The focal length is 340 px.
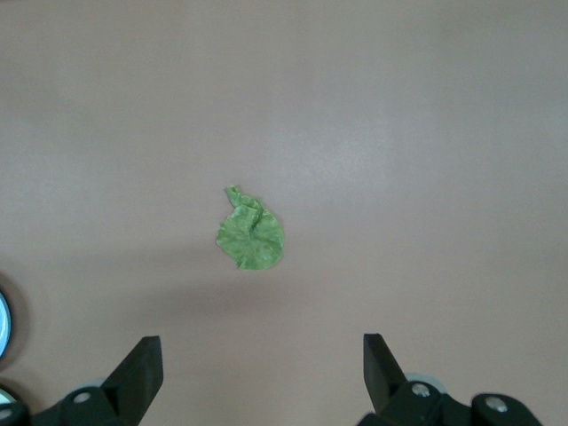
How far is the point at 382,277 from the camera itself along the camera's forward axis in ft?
1.985

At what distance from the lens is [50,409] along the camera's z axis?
0.105m

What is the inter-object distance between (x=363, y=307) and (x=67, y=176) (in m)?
0.563

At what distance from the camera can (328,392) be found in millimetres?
620

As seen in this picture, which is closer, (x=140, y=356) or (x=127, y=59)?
(x=140, y=356)

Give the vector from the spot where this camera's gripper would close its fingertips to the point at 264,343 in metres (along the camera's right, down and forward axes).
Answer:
(-0.027, 0.171, 0.450)

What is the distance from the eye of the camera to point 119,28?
570mm

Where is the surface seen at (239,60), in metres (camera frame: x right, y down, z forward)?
(-0.079, -0.258, 0.574)

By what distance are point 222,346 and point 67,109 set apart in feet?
1.604

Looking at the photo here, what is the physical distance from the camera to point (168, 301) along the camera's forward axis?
605mm

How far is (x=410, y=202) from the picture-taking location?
0.594m

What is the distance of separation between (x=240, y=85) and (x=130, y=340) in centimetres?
48.7

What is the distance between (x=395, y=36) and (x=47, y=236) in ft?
2.254

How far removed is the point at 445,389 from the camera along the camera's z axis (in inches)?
24.37

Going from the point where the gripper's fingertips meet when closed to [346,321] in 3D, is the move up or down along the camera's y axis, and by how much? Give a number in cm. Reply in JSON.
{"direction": "down", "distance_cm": 13.1}

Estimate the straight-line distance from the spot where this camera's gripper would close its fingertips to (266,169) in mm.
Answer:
450

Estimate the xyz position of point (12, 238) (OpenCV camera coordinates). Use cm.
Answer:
(-47.6, 4.2, 59.3)

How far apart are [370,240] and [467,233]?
0.170m

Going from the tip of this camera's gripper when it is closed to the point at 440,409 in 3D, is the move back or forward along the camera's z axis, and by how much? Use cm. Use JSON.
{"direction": "back", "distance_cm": 6.6}

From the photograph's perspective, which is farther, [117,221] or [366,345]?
[117,221]

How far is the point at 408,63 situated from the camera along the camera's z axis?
0.575 meters

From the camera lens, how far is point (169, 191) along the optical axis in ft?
1.938

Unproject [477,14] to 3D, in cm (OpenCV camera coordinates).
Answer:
(32.0, -33.4, 56.8)

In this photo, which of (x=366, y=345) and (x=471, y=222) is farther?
(x=471, y=222)

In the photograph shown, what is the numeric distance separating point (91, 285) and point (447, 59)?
726 mm
